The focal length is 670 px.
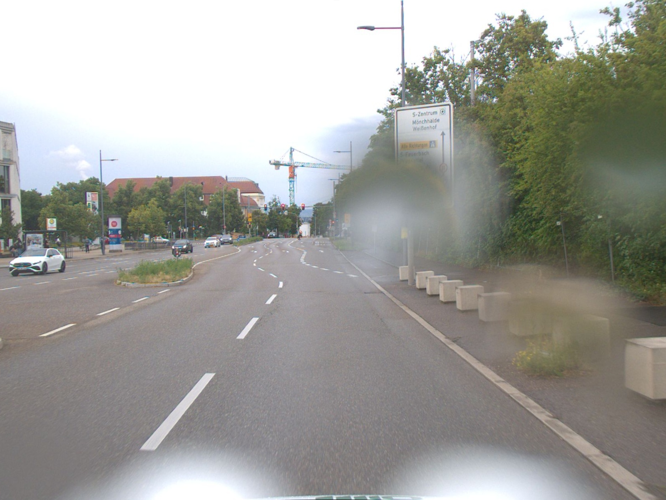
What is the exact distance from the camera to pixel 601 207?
583 inches

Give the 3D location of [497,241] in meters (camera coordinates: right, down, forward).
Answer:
(6.39, -0.31, 26.07)

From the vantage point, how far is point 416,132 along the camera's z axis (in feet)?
70.8

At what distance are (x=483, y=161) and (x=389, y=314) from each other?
37.8ft

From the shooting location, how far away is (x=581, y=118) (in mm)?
18343

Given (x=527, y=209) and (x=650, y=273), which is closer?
(x=650, y=273)

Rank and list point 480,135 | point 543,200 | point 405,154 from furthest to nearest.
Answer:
point 480,135 > point 405,154 > point 543,200

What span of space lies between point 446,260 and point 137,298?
20.0m

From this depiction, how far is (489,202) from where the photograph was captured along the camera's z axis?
74.9 feet

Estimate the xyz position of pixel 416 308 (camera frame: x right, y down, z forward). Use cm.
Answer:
(185, 122, 1489)

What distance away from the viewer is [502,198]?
23.5 metres

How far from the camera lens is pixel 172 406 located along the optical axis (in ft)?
20.4

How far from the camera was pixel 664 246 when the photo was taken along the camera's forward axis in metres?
14.2

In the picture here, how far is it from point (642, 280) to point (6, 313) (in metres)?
13.7

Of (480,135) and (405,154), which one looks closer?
(405,154)

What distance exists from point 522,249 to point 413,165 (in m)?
4.42

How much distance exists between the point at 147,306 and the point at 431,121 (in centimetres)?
1066

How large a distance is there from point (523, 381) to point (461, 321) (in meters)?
4.83

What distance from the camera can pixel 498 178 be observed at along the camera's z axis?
26.6m

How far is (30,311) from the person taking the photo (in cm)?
1492

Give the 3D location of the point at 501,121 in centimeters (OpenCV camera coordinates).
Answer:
(605, -441, 2411)

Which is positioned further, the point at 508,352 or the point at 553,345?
the point at 508,352

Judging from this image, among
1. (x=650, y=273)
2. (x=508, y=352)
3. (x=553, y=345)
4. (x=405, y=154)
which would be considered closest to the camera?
(x=553, y=345)
